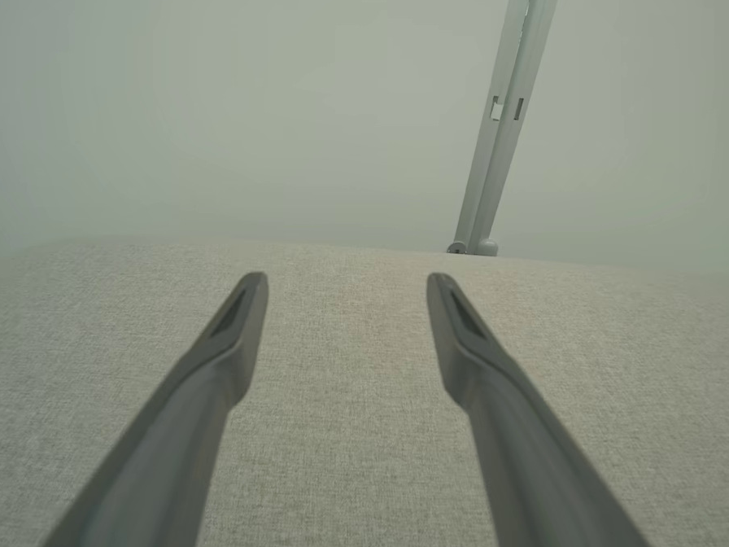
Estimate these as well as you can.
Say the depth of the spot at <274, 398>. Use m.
About 0.229 m from the camera.

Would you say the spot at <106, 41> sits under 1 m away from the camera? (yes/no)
Yes

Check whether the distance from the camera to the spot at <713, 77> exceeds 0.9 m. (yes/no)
No

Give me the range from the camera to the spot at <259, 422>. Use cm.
That's 21.5 cm.

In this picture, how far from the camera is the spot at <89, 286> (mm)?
Roughly 300 mm.

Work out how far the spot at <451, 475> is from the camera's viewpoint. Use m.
Approximately 0.205 m.

